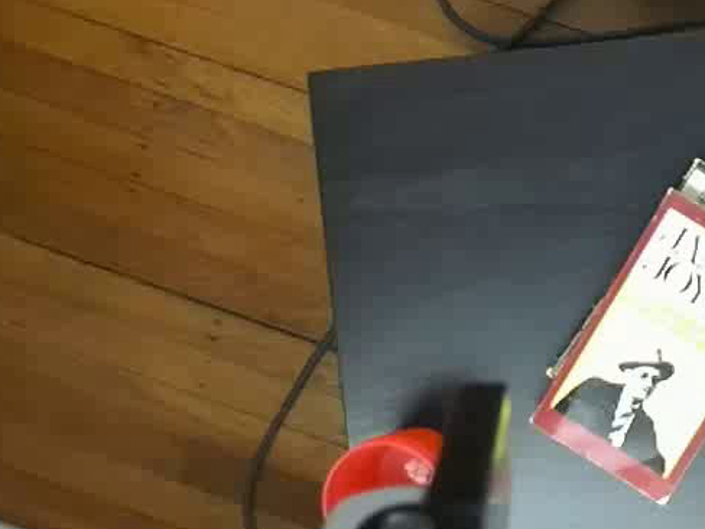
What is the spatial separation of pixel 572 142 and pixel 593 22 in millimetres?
483

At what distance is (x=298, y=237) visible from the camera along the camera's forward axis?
1.237 metres

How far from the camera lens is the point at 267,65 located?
1.238 metres

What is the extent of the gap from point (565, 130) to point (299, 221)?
570 mm

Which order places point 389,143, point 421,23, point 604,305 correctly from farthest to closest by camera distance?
1. point 421,23
2. point 389,143
3. point 604,305

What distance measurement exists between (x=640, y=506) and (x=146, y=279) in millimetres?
739

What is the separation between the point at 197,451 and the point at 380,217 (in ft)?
2.048

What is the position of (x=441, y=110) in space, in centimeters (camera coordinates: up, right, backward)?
(10.4, 6.1, -72.6)

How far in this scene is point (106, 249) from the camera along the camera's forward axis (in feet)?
4.264

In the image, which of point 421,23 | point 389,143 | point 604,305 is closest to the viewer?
point 604,305

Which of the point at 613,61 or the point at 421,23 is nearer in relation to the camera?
the point at 613,61

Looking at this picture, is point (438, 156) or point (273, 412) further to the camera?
point (273, 412)

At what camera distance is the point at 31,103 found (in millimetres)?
1315

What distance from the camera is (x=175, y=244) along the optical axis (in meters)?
1.277

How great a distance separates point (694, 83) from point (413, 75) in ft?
0.619

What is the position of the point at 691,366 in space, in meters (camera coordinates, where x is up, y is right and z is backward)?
(-0.066, 0.217, -0.659)

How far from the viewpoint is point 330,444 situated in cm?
123.7

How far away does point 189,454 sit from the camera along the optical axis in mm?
1284

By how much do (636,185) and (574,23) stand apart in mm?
499

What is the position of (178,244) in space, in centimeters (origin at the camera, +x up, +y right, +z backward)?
(2.1, -19.0, -127.6)

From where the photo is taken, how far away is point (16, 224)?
1.327m

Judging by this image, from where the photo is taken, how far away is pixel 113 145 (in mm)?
1291

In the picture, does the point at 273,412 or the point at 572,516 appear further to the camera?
the point at 273,412
